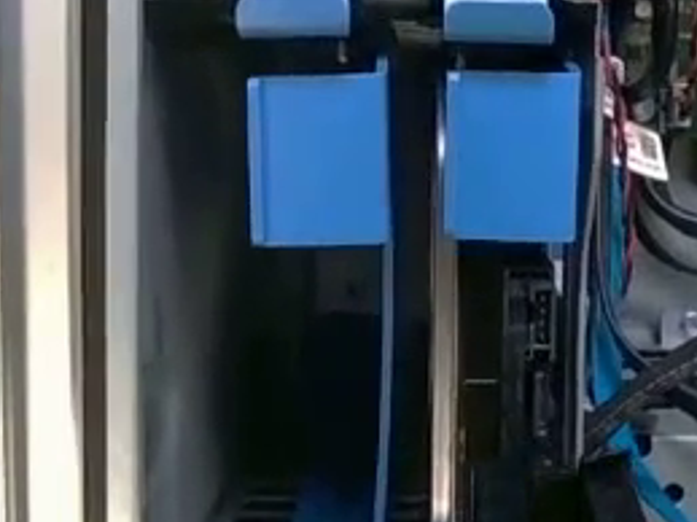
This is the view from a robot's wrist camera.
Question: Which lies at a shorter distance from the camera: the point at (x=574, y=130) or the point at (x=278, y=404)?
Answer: the point at (x=574, y=130)

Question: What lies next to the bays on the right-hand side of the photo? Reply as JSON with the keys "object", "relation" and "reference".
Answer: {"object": "cables", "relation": "next to", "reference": "bays"}

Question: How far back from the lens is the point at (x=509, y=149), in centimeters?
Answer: 16.2 centimetres

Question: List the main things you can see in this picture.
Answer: There are blue plastic pieces, pale metal edges, a dark recess, black, red and blue cables, and a small white label.

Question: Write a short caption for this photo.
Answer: Blue plastic parts sit in a dark, open metal casing with cables along one side.

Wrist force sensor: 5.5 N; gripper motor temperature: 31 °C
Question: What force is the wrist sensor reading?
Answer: The wrist force sensor reads 5.5 N.

